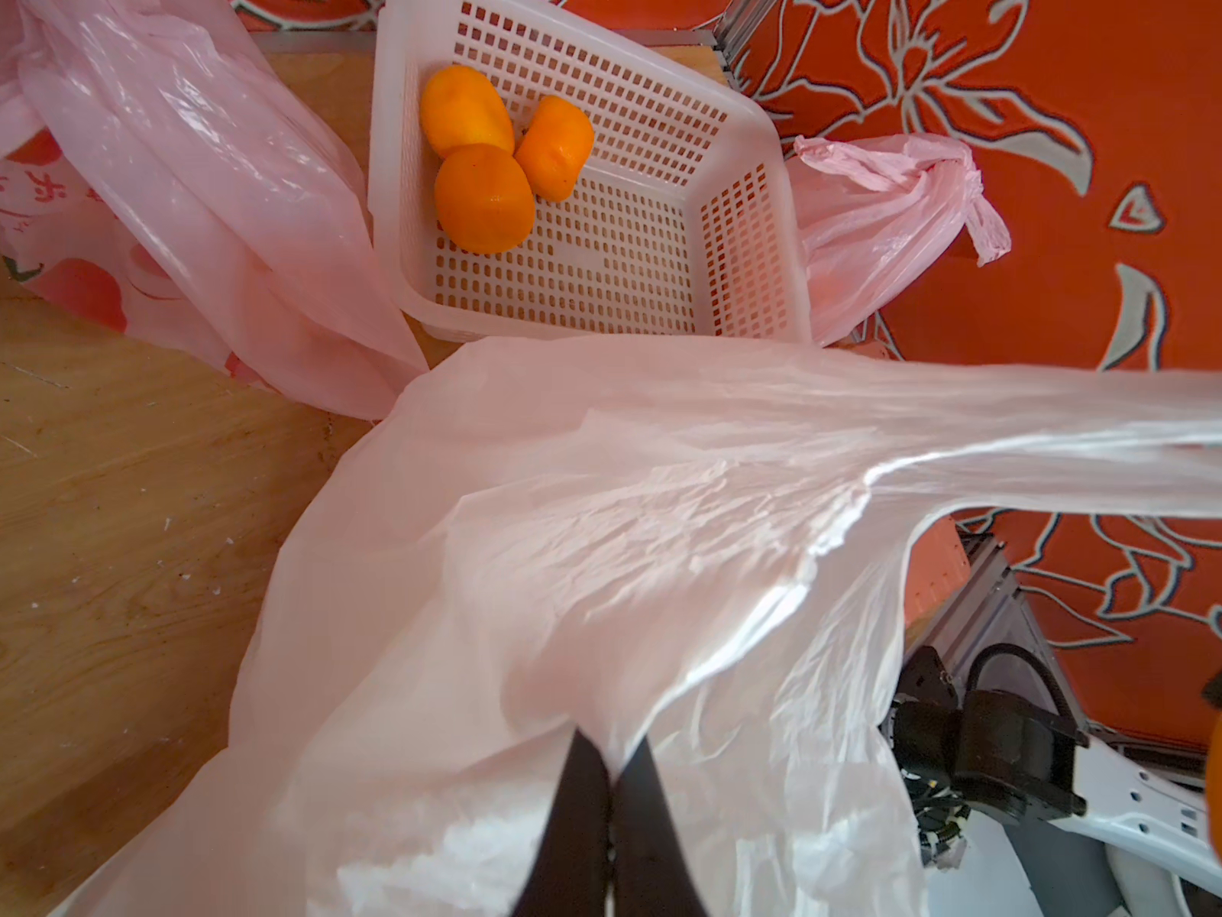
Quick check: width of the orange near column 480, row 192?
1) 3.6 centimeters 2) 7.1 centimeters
2
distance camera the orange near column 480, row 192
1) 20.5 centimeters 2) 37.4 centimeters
2
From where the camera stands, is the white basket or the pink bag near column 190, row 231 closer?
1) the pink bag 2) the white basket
1
